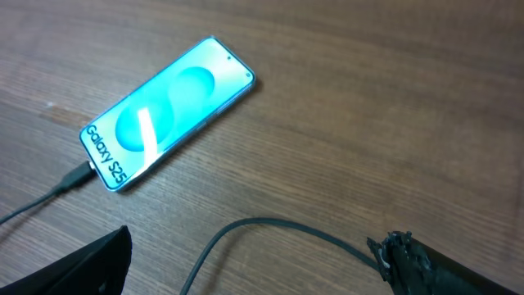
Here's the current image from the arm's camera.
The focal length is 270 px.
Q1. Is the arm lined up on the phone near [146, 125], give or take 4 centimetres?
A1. No

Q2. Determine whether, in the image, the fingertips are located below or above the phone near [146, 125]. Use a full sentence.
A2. The fingertips appear below the phone near [146, 125] in the image.

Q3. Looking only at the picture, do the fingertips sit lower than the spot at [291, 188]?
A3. Yes.

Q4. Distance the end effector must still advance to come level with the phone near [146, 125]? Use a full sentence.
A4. Only counting the approach direction, the phone near [146, 125] is forward of the fingertip plane by 0.129 metres.

